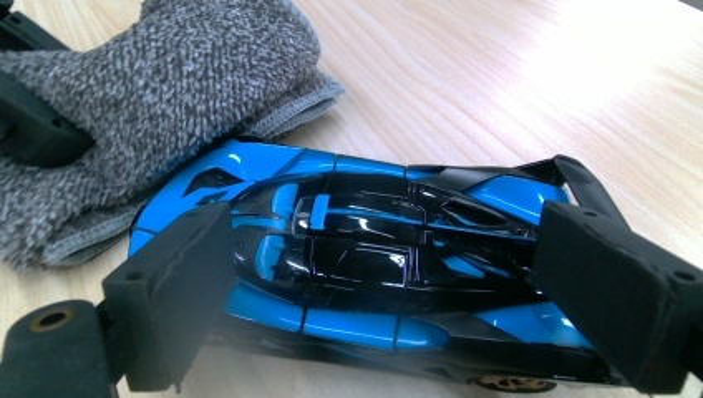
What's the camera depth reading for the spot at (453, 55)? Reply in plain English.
20.9 centimeters, roughly.
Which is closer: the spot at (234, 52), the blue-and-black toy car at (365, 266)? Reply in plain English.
The blue-and-black toy car at (365, 266) is closer.
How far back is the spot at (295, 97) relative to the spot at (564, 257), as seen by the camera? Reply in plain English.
By about 7.4 centimeters.
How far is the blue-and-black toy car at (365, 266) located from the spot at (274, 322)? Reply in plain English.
Best guess: 2.8 centimeters.
